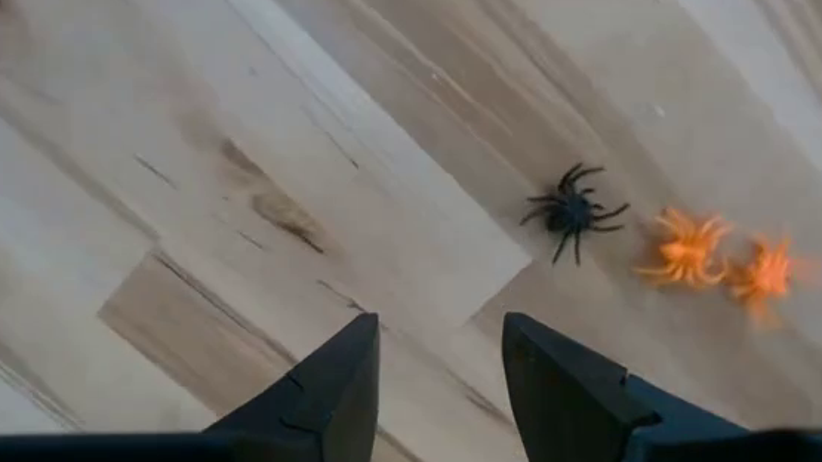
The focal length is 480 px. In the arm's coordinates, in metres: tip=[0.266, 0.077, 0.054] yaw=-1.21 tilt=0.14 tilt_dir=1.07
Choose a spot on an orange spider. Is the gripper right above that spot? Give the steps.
Orange spider: pixel (760, 279)
Going straight down, the gripper lands at: (450, 256)
Error right in the picture ≈ 0.110 m
Error up in the picture ≈ -0.006 m
Picture right, in the arm's axes = (cos(yaw), sin(yaw)) = (cos(-1.21), sin(-1.21)) = (0.353, -0.936)
Picture up, in the arm's axes = (-sin(yaw), cos(yaw)) = (0.936, 0.353)
Move = error right · picture right + error up · picture up = 0.110 · (0.353, -0.936) + (-0.006) · (0.936, 0.353) = (0.033, -0.105) m
Target = tip + move = (0.266, 0.077) + (0.033, -0.105) = (0.299, -0.028) m
Distance to move = √(0.033² + (-0.105)²) = 0.110 m
Lined up (within 0.02 m)? 0.110 ≥ 0.02, so no
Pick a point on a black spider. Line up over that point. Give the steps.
Black spider: pixel (566, 208)
Going straight down, the gripper lands at: (450, 256)
Error right in the picture ≈ 0.039 m
Error up in the picture ≈ 0.018 m
Picture right, in the arm's axes = (cos(yaw), sin(yaw)) = (cos(-1.21), sin(-1.21)) = (0.353, -0.936)
Picture up, in the arm's axes = (-sin(yaw), cos(yaw)) = (0.936, 0.353)
Move = error right · picture right + error up · picture up = 0.039 · (0.353, -0.936) + 0.018 · (0.936, 0.353) = (0.031, -0.030) m
Target = tip + move = (0.266, 0.077) + (0.031, -0.030) = (0.297, 0.047) m
Distance to move = √(0.031² + (-0.030)²) = 0.043 m
Already lined up (within 0.02 m)? 0.043 ≥ 0.02, so no
